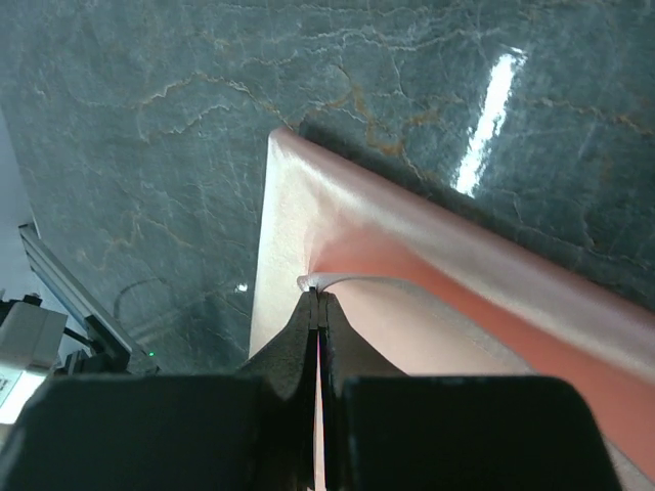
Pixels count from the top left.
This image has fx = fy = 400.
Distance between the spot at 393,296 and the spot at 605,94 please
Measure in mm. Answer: around 91 millimeters
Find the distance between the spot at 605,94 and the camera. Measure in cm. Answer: around 10.1 centimeters
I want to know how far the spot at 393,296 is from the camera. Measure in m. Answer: around 0.155 meters
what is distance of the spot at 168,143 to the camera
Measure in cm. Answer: around 24.1 centimeters
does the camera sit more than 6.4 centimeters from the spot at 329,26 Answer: yes
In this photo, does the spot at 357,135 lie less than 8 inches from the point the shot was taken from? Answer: yes
